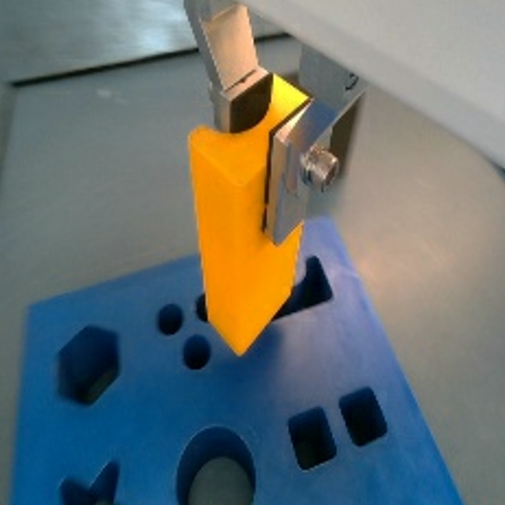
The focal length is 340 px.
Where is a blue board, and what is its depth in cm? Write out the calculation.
Location: (127, 392)
Edges: (22, 383), (407, 383)
Size in the image = 407 − 22 = 385 px
Real size ≈ 23.7 cm
Depth = focal length × real size / size in the image = 340 × 23.7 / 385 = 20.9 cm
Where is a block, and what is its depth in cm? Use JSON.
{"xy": [248, 278], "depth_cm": 15.7}
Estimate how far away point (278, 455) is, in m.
0.190
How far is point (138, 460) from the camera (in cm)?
19.0
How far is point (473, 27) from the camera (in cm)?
5.8
